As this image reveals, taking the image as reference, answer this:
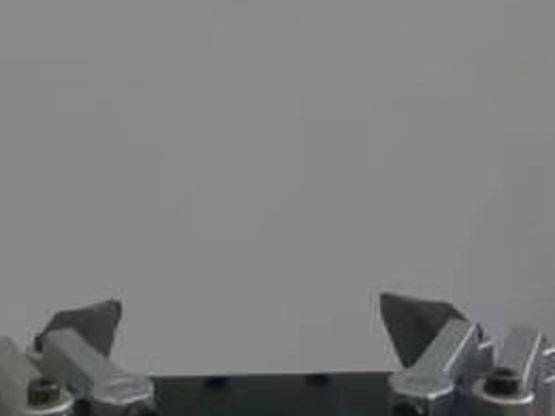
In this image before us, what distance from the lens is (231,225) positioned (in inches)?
18.39

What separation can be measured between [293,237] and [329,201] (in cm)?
3.5

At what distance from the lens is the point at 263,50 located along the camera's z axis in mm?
474

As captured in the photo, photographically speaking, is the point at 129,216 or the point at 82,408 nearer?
the point at 82,408

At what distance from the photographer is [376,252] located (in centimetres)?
48.5

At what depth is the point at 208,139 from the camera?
18.32 inches

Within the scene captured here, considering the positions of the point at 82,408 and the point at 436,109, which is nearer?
the point at 82,408

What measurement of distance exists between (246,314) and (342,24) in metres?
0.208

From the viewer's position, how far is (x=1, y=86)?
44.3cm

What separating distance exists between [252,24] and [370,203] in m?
0.146

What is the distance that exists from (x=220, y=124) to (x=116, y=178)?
77 millimetres

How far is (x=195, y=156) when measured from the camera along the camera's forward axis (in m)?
0.464

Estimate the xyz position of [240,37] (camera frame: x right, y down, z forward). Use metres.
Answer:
(-0.026, -0.116, 0.470)

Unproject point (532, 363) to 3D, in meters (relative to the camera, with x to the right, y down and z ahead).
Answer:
(0.062, 0.038, 0.179)

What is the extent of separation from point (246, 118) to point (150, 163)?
0.232ft

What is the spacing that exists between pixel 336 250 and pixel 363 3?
173 millimetres

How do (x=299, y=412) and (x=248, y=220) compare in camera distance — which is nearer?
(x=299, y=412)

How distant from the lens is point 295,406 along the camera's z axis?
0.163 meters

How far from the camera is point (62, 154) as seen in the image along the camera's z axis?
449mm

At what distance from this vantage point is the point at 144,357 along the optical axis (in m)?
0.454

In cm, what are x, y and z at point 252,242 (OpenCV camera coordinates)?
(-1.7, 2.2, 46.9)
